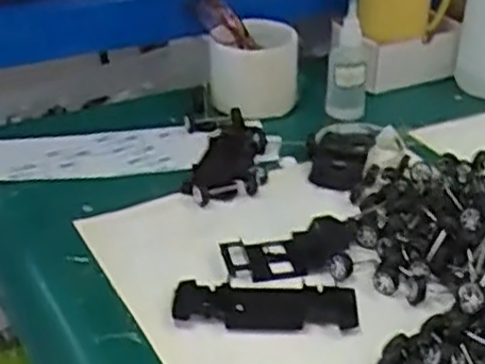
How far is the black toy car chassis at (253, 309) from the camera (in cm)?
53.4
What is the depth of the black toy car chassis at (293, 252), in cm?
58.2
